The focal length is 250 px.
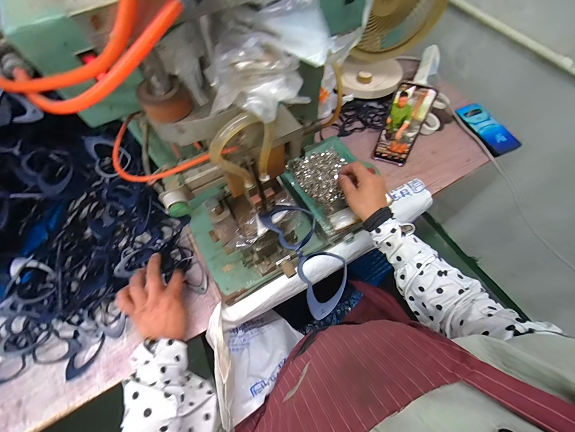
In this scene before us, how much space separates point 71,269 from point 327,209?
1.593 ft

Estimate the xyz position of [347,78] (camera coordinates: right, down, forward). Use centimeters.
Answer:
(15.6, -35.9, 64.9)

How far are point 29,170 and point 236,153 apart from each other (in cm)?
33.5

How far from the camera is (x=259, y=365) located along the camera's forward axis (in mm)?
507

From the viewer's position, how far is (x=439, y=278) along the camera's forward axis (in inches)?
14.58

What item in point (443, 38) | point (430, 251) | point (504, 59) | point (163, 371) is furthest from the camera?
point (443, 38)

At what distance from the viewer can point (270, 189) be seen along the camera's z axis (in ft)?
0.96

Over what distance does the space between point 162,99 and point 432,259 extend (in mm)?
400

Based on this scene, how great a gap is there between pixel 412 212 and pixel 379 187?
0.667 feet

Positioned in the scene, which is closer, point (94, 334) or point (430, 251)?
point (430, 251)

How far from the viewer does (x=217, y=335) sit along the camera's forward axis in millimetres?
401

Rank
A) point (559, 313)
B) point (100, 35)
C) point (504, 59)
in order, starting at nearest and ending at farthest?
point (100, 35), point (504, 59), point (559, 313)

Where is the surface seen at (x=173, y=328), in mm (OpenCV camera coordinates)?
(-176, 174, 385)

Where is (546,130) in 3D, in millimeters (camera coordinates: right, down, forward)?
(822, -270, 788)

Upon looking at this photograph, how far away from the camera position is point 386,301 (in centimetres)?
60.0

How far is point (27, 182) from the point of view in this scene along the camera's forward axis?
352 mm

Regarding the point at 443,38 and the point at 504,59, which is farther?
the point at 443,38

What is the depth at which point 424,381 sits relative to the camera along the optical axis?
0.22 m

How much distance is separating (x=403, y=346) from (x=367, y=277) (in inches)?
34.29

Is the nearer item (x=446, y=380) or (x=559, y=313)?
(x=446, y=380)

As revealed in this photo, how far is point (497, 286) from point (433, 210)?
44.8cm

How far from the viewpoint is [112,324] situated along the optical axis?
17.13 inches

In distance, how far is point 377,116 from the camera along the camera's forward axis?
0.65m
